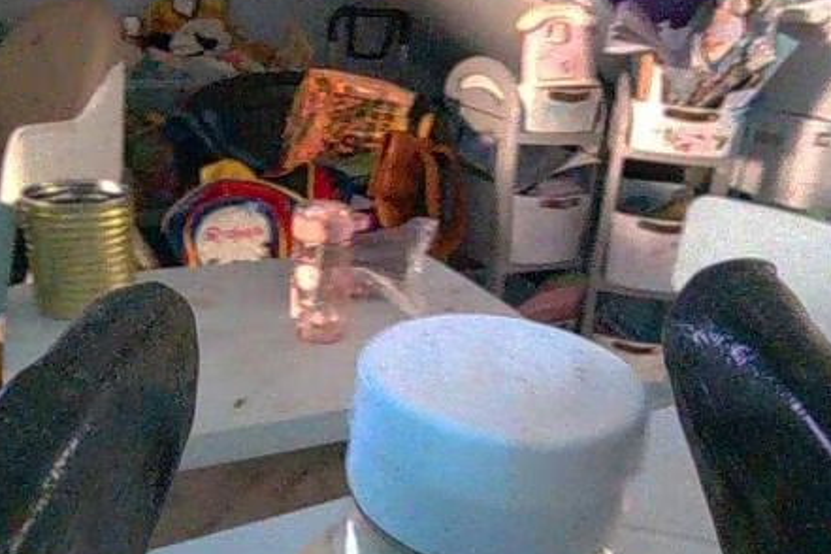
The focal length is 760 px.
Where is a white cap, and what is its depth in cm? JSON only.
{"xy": [494, 449], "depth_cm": 7.6}
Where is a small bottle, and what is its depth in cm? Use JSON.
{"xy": [323, 227], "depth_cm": 97.1}
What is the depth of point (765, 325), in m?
0.081
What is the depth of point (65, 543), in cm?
6.3
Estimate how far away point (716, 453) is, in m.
0.084
